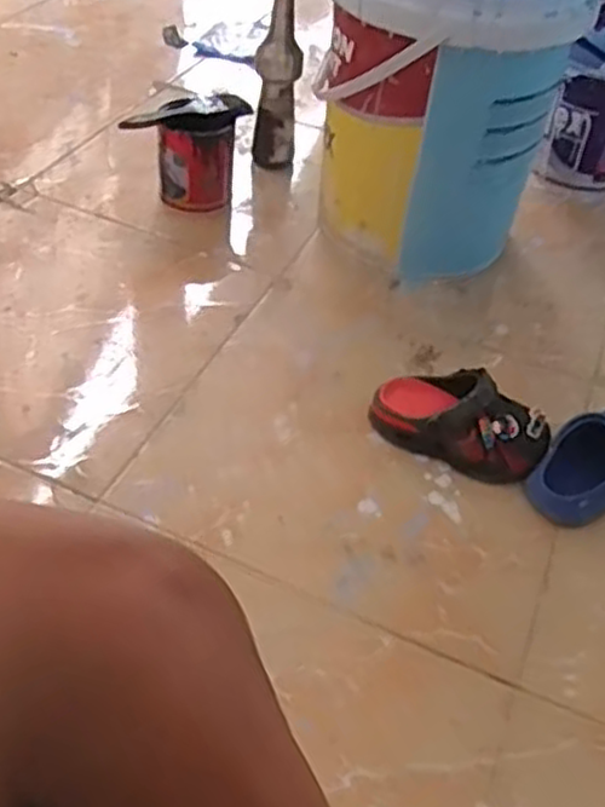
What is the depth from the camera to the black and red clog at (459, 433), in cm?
85.8
